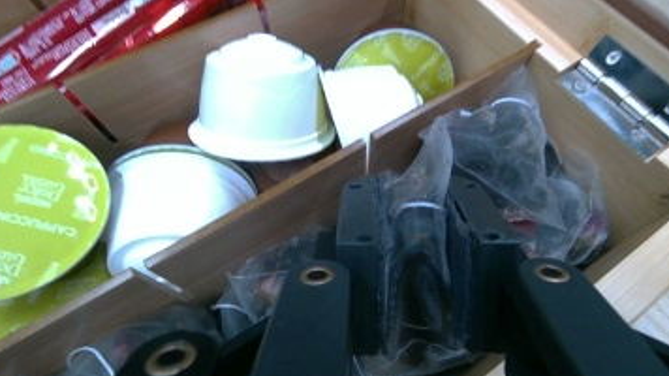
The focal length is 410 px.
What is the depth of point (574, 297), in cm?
6.2
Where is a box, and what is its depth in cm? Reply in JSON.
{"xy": [498, 4], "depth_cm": 14.8}
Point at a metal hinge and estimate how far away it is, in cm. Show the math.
Location: (647, 111)
Opposite edges: (606, 122), (653, 71)
Size in pixels = √((653 - 606)² + (122 - 71)²) = 69 px
True size ≈ 2.1 cm
Depth = focal length × true size / size in pixels = 410 × 2.1 / 69 = 12.5 cm
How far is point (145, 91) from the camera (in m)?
0.144
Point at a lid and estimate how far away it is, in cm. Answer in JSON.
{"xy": [40, 173], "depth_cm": 11.9}
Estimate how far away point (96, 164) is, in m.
0.125
